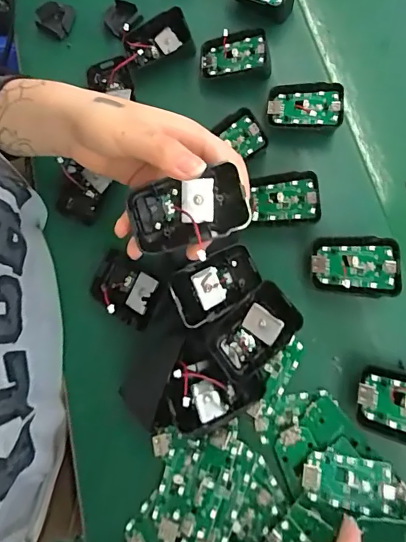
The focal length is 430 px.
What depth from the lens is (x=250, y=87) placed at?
39.2 cm

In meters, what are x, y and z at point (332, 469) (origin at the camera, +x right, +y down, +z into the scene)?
(0.098, 0.129, 0.373)

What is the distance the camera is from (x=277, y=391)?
0.384 metres

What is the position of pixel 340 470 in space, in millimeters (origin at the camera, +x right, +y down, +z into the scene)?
(104, 130, 371)

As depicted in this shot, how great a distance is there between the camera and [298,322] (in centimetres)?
34.8

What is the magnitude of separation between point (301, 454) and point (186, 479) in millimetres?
86

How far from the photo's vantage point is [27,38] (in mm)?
424

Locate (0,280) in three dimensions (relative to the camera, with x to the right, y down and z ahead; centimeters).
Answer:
(-11.8, -0.3, 29.0)

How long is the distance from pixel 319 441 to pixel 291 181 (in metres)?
0.193

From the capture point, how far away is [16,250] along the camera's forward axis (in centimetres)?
31.0

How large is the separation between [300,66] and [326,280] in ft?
0.720

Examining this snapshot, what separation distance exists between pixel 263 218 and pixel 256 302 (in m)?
0.067

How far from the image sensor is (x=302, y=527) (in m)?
0.373

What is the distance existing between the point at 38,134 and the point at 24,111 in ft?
0.067

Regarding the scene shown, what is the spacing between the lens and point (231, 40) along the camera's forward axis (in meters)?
0.366

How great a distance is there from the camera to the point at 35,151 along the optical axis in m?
0.333

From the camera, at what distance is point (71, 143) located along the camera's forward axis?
303mm
